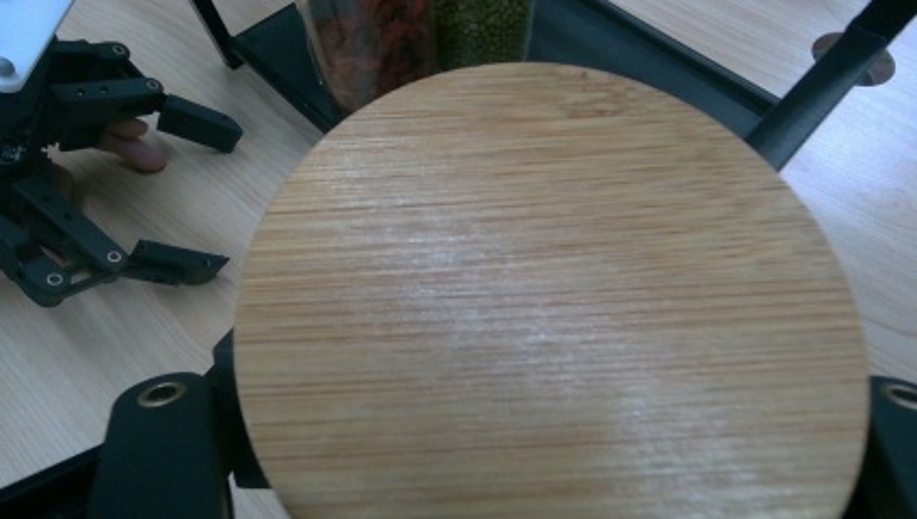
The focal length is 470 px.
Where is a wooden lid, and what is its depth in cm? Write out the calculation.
Pixel: (548, 340)
Edge pixels: (243, 291), (846, 291)
Span in pixels = 846 − 243 = 603 px
Real span ≈ 8.0 cm
Distance = focal length × real span / span in pixels = 470 × 8.0 / 603 = 6.2 cm
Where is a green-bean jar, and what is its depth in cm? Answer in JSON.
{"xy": [483, 27], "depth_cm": 24.8}
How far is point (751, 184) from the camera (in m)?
0.067
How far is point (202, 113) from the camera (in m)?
0.251
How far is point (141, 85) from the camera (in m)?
0.235
